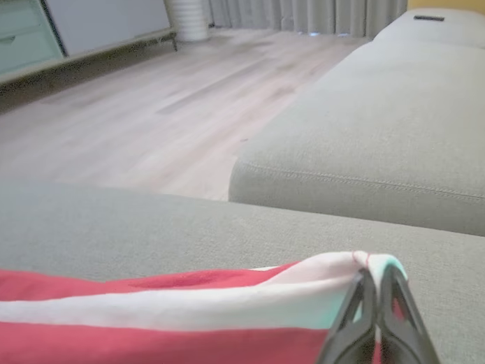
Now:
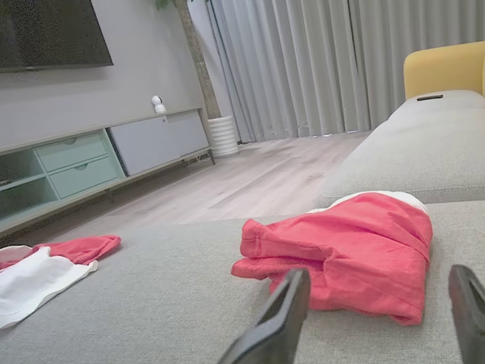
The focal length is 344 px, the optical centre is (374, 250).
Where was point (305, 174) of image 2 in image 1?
[274, 85]
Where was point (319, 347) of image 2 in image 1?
out of view
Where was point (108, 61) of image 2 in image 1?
out of view
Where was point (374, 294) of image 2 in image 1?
out of view
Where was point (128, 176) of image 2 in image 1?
[66, 56]
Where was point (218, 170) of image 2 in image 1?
[179, 60]
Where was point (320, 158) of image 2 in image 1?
[297, 66]
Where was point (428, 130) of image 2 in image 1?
[401, 79]
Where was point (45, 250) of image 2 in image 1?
out of view
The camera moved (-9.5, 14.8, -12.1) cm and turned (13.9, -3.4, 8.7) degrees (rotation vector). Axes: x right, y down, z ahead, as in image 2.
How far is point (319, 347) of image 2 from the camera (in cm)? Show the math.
Match in image 1: out of view, so can't triangulate
Depth ≈ 25.5 cm
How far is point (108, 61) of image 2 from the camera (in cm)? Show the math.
Match in image 1: out of view, so can't triangulate
Depth ≈ 244.8 cm
